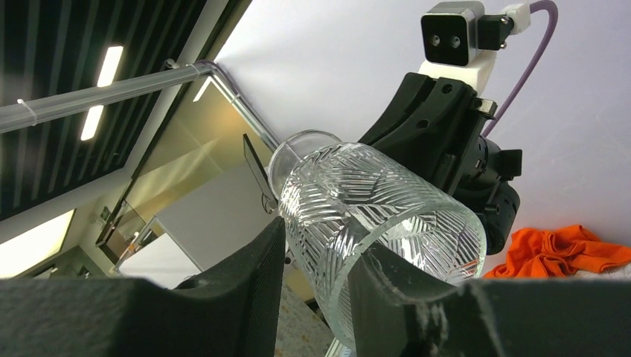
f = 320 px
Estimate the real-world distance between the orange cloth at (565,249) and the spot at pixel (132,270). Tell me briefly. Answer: It's about 3.26 meters.
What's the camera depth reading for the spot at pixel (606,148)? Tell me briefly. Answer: It's roughly 0.59 meters from the lens.
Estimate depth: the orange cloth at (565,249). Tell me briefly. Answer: Roughly 0.66 meters.
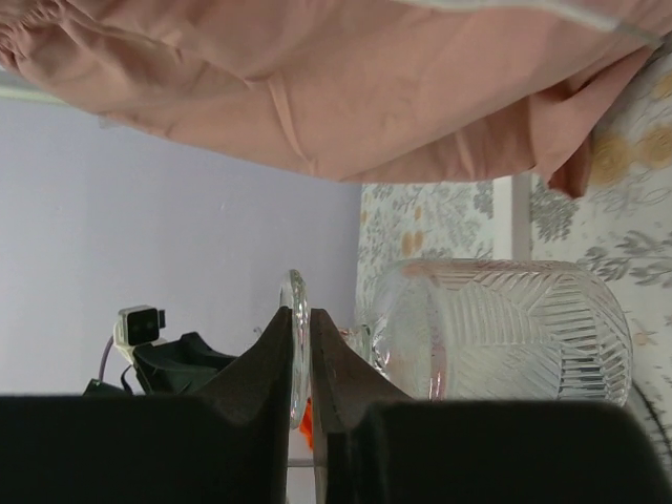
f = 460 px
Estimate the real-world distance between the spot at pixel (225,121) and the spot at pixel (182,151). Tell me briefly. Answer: It's about 0.64 meters.
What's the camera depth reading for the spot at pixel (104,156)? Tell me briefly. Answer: It's roughly 0.84 meters from the lens.
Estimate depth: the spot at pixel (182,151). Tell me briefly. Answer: Roughly 0.88 meters.
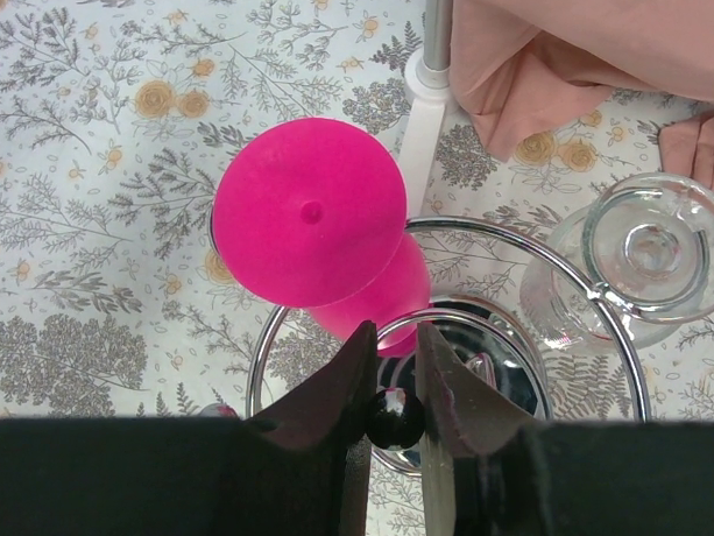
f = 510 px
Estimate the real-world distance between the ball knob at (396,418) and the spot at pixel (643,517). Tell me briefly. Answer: It's about 0.08 meters.
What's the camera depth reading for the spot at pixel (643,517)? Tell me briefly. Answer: It's roughly 0.03 meters from the lens.
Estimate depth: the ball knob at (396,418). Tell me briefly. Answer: Roughly 0.11 meters.
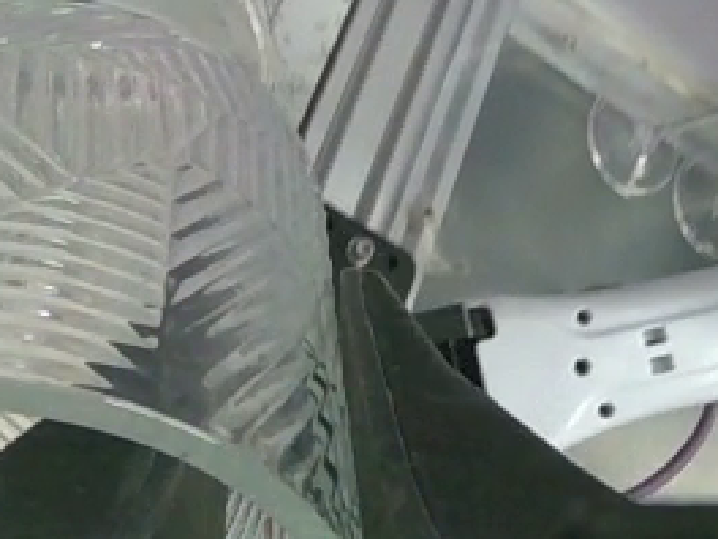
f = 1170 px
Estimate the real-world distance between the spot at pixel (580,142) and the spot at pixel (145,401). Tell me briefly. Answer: It's about 0.62 meters.
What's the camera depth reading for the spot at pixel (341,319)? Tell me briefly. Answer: It's roughly 0.12 meters from the lens.
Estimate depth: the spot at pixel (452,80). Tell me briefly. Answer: Roughly 0.64 meters.
